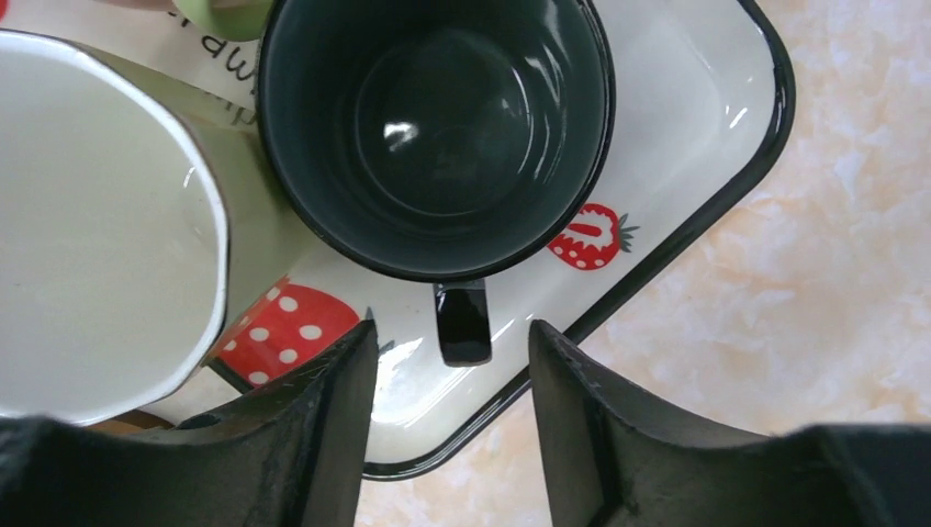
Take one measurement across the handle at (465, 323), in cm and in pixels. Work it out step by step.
True span ≈ 1.6 cm
Edge pixels: (436, 327), (489, 321)
Span in pixels = √((489 - 436)² + (327 - 321)²) = 53 px
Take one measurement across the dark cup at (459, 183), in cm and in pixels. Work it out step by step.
True span ≈ 8.1 cm
Edge pixels: (282, 183), (595, 183)
Span in pixels = 595 - 282 = 313 px
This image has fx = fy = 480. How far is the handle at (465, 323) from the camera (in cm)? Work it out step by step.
Depth = focal length × true span / span in pixels = 480 × 1.6 / 53 = 14.5 cm
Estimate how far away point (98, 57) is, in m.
0.09
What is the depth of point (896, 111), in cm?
21.1
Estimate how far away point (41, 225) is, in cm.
12.7
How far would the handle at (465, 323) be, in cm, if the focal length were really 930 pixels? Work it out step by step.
Depth = focal length × true span / span in pixels = 930 × 1.6 / 53 = 28.1 cm
